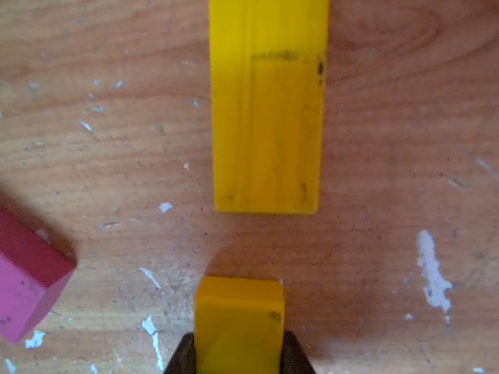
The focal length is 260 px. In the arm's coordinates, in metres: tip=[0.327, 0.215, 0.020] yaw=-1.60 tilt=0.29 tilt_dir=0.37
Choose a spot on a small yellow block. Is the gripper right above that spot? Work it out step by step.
Small yellow block: pixel (267, 2)
Going straight down, the gripper lands at: (241, 346)
Gap right in the picture: about 0.007 m
Gap up in the picture: about 0.098 m
Picture right, in the arm's axes = (cos(yaw), sin(yaw)) = (cos(-1.60), sin(-1.60)) = (-0.029, -1.000)
Picture up, in the arm's axes = (-sin(yaw), cos(yaw)) = (1.000, -0.029)
Move = gap right * picture right + gap up * picture up = 0.007 * (-0.029, -1.000) + 0.098 * (1.000, -0.029) = (0.098, -0.010) m
Target = tip + move = (0.327, 0.215) + (0.098, -0.010) = (0.425, 0.205) m
Distance to move = sqrt(0.098^2 + (-0.010)^2) = 0.099 m
Lined up (within 0.02 m)? 0.099 >= 0.02, so no
